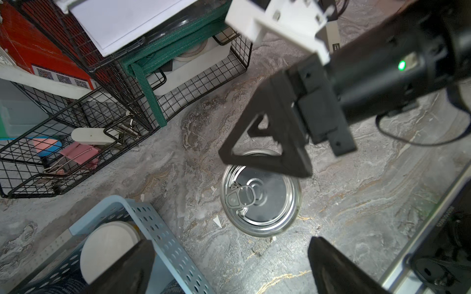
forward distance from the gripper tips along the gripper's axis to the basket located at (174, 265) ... 5 cm.
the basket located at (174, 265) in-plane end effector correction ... Left: 6 cm, then down: 10 cm.
